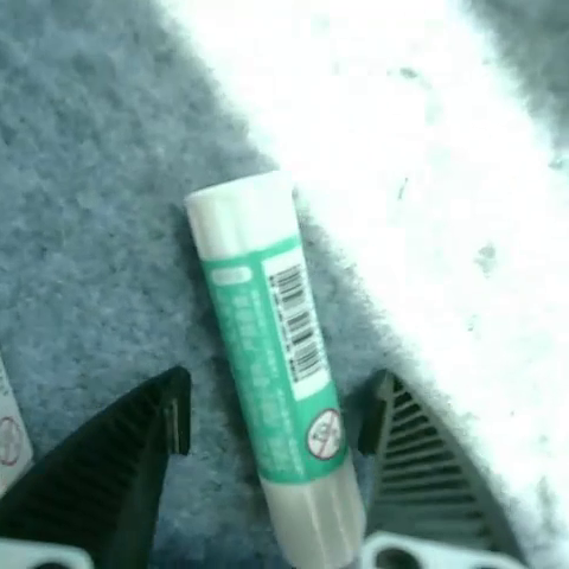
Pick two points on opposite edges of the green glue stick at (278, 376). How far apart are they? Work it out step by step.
Real span: about 1.9 cm
Opposite edges: (236, 388), (329, 363)
Span in the image = sqrt((329 - 236)^2 + (388 - 363)^2) = 96 px
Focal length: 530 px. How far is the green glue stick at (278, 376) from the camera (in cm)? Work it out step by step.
Depth = focal length * real span / span in the image = 530 * 1.9 / 96 = 10.5 cm
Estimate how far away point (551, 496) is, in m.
0.129
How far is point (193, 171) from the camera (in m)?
0.110
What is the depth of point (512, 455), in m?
0.126
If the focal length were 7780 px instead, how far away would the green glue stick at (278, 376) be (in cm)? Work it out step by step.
Depth = focal length * real span / span in the image = 7780 * 1.9 / 96 = 154.0 cm
